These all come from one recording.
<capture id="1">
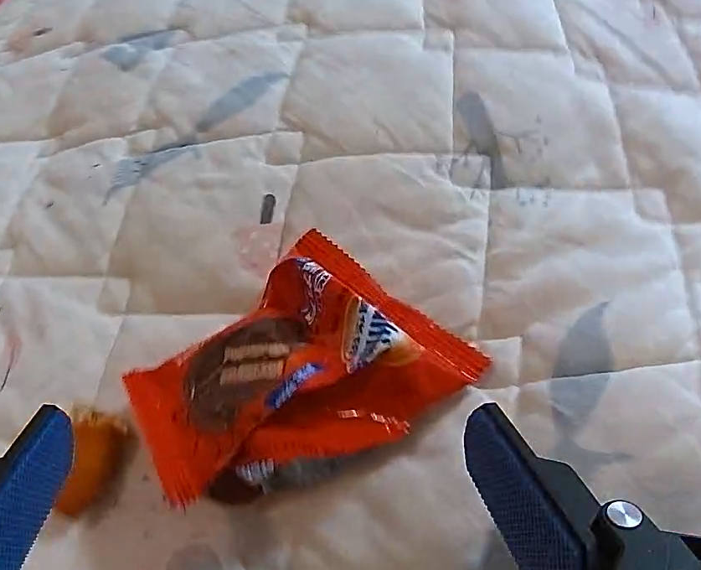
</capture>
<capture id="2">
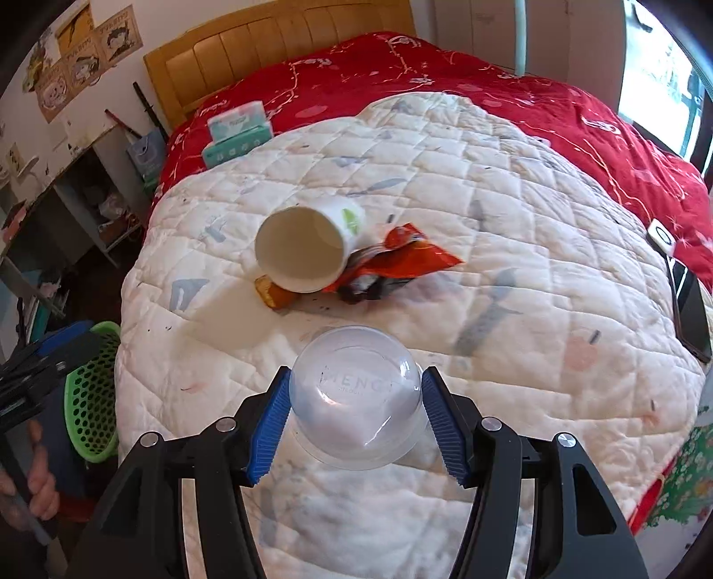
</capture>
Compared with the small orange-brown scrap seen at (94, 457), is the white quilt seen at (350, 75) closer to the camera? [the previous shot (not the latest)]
nope
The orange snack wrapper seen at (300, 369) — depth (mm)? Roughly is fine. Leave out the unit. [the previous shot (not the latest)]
146
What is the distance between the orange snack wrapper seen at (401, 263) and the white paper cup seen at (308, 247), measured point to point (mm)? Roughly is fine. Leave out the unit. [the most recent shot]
67
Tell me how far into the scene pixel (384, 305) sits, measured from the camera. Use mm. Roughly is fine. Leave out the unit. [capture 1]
168
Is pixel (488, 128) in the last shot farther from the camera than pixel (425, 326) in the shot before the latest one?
yep
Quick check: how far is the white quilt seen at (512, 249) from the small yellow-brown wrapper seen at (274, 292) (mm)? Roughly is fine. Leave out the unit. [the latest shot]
218
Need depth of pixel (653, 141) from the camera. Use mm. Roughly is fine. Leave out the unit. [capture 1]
195
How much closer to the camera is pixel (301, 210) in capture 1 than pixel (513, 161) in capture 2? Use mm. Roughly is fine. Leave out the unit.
124
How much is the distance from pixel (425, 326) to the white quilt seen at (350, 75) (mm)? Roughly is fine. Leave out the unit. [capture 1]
129
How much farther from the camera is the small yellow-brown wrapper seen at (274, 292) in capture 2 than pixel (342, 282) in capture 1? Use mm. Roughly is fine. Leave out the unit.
56
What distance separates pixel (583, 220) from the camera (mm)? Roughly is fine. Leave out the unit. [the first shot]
181
